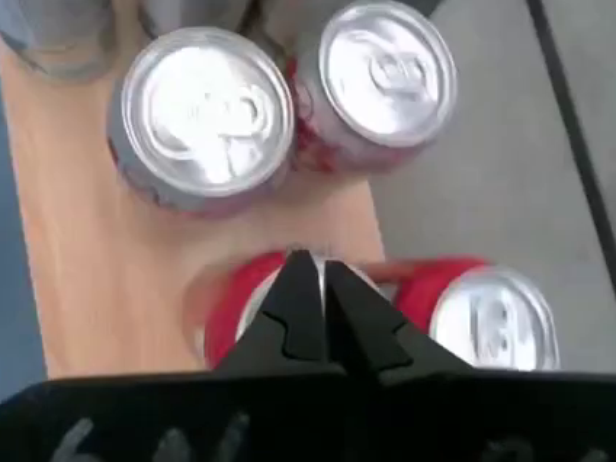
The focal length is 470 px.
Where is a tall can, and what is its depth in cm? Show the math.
Position in the image: (372, 71)
Edge pixels: (364, 0), (381, 170)
Size in pixels = √((381 - 364)² + (170 - 0)²) = 171 px
Real size ≈ 6.2 cm
Distance = focal length · real size / size in pixels = 470 · 6.2 / 171 = 17.0 cm
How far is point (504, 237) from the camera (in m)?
1.483
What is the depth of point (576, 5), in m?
1.735
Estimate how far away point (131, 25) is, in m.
0.272
